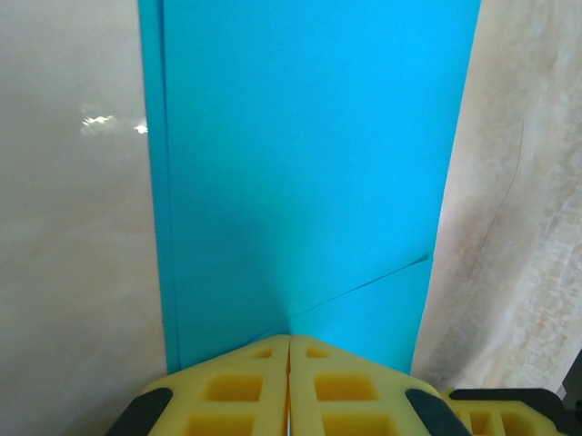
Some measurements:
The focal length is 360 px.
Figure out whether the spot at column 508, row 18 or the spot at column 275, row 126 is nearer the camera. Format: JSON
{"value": "spot at column 275, row 126"}
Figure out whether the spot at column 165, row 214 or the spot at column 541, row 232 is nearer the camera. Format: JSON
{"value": "spot at column 165, row 214"}
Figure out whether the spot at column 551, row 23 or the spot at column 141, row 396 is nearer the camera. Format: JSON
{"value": "spot at column 141, row 396"}
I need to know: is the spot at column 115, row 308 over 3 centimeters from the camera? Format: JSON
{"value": true}
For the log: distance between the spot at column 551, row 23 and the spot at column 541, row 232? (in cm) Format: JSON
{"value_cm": 12.2}
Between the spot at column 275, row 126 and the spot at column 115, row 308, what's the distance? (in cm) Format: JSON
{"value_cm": 4.6}
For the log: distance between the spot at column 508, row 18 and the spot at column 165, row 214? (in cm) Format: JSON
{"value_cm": 13.3}
